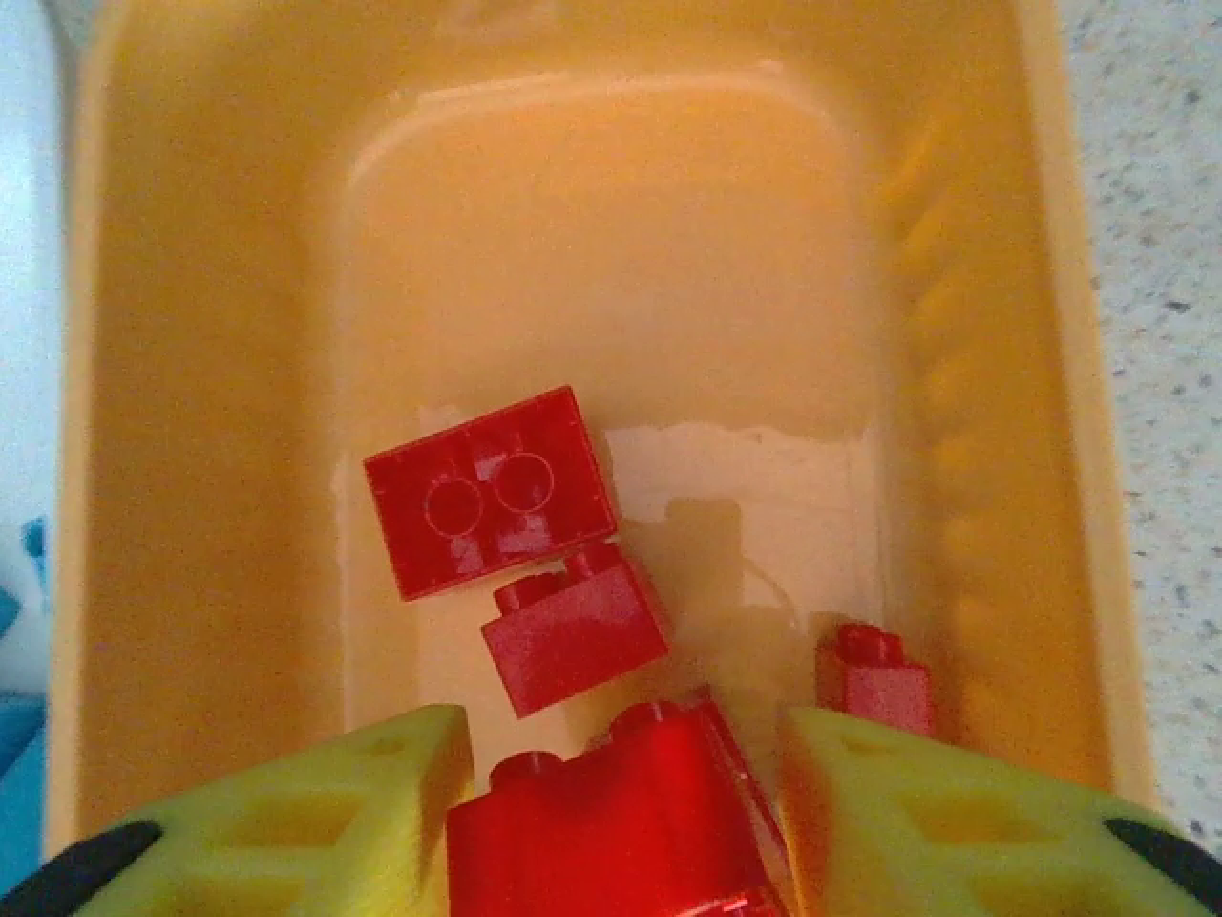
From the viewpoint of this photo, the upturned red lego is 155 mm away.
The upturned red lego is approximately 31 mm in width.
In the depth comparison of the held red brick and the orange-yellow tray, the closer one is the held red brick.
The maximum extent of the upturned red lego is roughly 48 mm.
